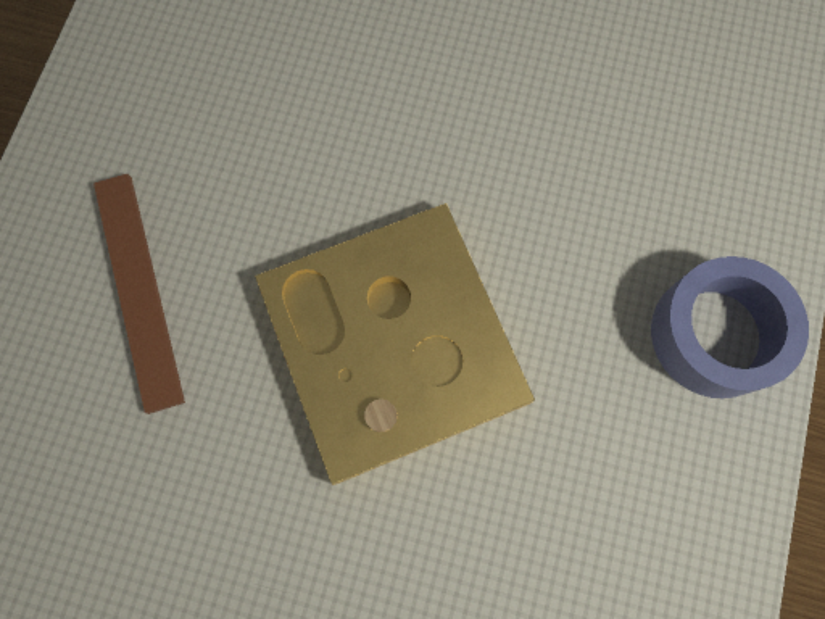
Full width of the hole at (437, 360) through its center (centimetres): 4 centimeters
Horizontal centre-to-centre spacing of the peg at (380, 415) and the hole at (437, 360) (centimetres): 6 centimeters
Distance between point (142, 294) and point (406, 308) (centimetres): 23 centimeters
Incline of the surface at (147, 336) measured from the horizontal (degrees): 0 deg
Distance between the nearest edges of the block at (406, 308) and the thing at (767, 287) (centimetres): 12 centimeters
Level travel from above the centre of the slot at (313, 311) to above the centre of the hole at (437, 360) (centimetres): 11 centimeters
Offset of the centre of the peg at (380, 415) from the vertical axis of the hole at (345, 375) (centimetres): 4 centimeters
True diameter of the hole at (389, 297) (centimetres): 4 centimeters
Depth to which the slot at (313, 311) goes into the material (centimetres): 1 centimeter
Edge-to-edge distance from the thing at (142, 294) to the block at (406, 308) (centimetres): 9 centimeters
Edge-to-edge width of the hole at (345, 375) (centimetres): 1 centimeter
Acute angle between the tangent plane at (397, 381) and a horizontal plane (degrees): 0 deg
